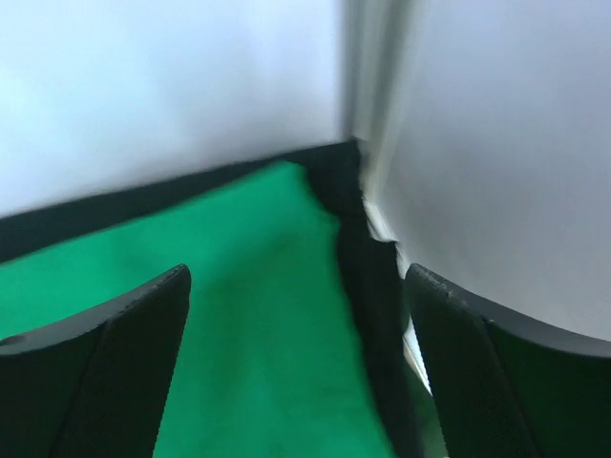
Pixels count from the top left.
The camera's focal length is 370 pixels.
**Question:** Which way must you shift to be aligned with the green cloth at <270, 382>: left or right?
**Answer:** Left.

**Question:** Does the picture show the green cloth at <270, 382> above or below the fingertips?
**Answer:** Below.

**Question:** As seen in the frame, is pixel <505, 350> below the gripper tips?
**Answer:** Yes.

